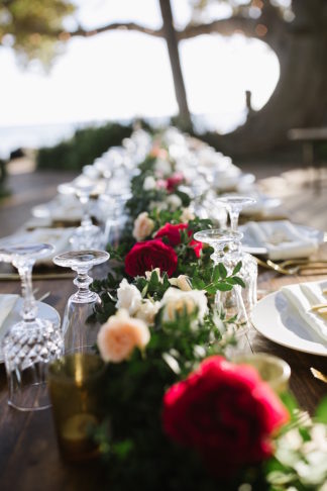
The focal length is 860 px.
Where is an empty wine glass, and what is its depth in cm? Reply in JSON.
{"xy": [238, 252], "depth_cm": 113.2}
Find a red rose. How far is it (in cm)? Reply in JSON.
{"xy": [223, 414], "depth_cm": 72.1}
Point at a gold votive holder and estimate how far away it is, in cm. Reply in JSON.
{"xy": [77, 403], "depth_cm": 84.5}
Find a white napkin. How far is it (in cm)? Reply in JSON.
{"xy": [281, 239], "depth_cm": 161.4}
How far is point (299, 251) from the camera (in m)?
1.518
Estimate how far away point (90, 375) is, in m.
0.838
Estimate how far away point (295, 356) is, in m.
1.076
